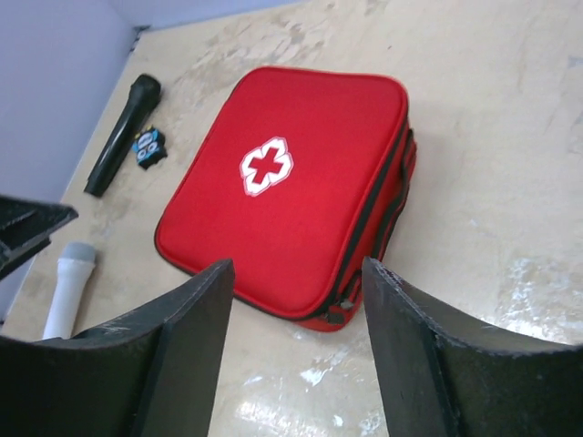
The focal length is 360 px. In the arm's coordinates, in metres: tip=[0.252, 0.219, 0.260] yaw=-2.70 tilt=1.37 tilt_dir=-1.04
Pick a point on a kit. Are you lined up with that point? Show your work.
Kit: pixel (292, 191)
Spot straight below the gripper: (397, 347)
Gap right in the picture ≈ -0.060 m
Gap up in the picture ≈ 0.126 m
Picture right, in the arm's axes = (cos(yaw), sin(yaw)) = (cos(-2.70), sin(-2.70)) = (-0.904, -0.427)
Picture up, in the arm's axes = (-sin(yaw), cos(yaw)) = (0.427, -0.904)
Move = gap right × picture right + gap up × picture up = -0.060 × (-0.904, -0.427) + 0.126 × (0.427, -0.904) = (0.108, -0.088) m
New position = tip + move = (0.252, 0.219) + (0.108, -0.088) = (0.360, 0.131) m
Length of the move = √(0.108² + (-0.088)²) = 0.139 m
Lined up (within 0.02 m)? 0.139 ≥ 0.02, so no
